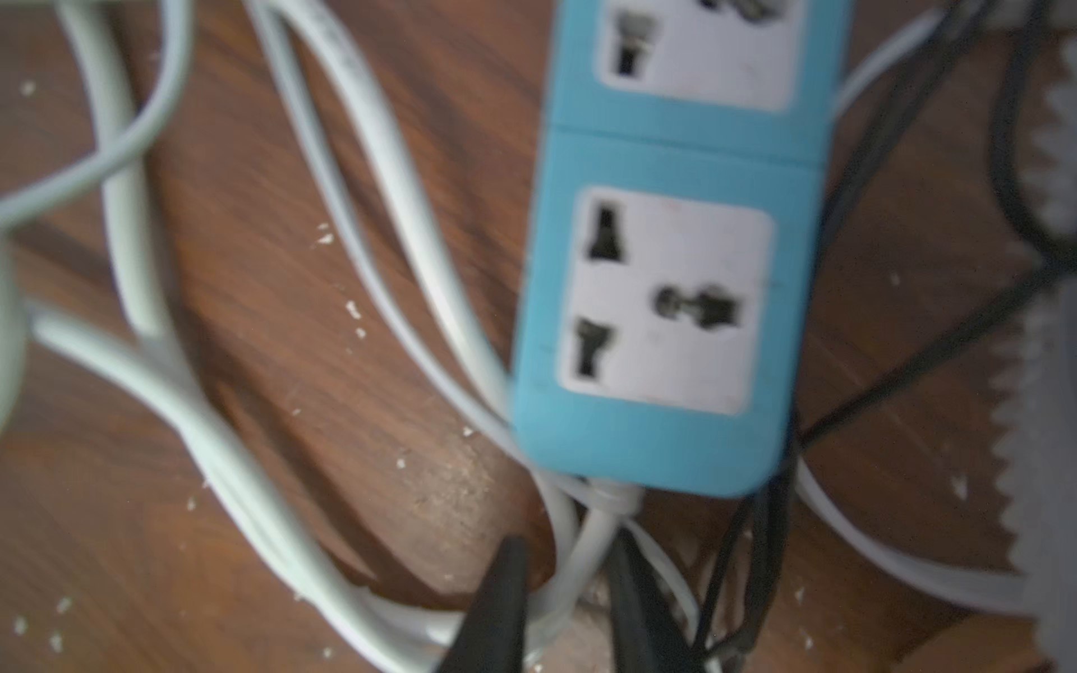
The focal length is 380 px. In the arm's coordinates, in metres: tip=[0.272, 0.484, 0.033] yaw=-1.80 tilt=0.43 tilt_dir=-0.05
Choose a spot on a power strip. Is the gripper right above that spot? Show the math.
Power strip: at (686, 146)
Going straight down, the gripper lands at: (565, 556)
Offset right in the picture ≈ 0.021 m
Offset up in the picture ≈ 0.084 m
Picture right, in the arm's axes = (cos(yaw), sin(yaw)) = (cos(-1.80), sin(-1.80)) = (-0.227, -0.974)
Picture up, in the arm's axes = (-sin(yaw), cos(yaw)) = (0.974, -0.227)
Move = offset right × picture right + offset up × picture up = 0.021 × (-0.227, -0.974) + 0.084 × (0.974, -0.227) = (0.077, -0.040) m
New position = tip + move = (0.272, 0.484) + (0.077, -0.040) = (0.349, 0.444) m
Distance to move = √(0.077² + (-0.040)²) = 0.087 m
Lined up (within 0.02 m)? 0.087 ≥ 0.02, so no
